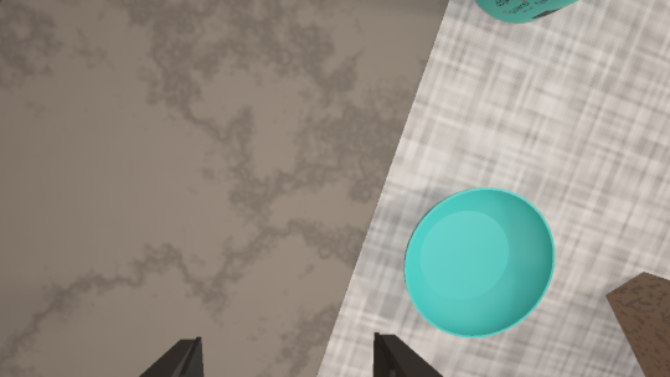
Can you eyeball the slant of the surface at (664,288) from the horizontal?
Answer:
90 degrees.
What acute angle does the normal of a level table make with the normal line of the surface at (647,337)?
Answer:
90 degrees.
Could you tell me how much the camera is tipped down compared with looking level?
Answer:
78 degrees.
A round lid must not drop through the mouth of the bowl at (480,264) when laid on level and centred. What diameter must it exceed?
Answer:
84 millimetres.
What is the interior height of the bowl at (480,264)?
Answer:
18 millimetres.
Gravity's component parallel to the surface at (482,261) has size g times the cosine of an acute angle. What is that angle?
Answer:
90 degrees.
